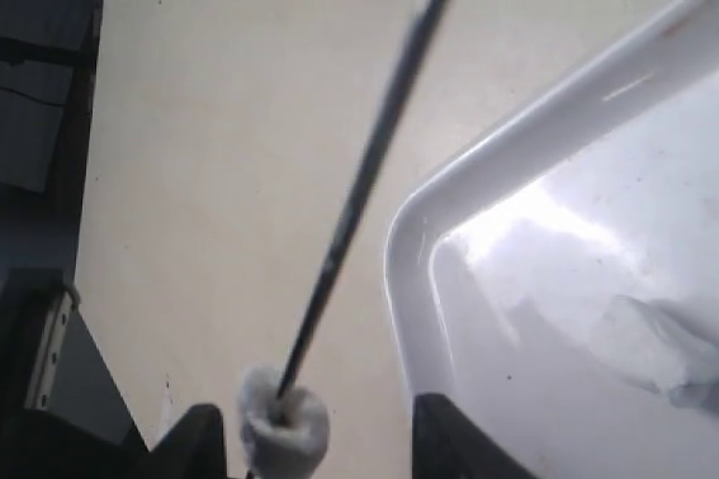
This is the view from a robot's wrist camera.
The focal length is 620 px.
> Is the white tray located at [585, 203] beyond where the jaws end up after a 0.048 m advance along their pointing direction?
yes
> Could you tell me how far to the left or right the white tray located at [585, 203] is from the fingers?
right by 0.077 m
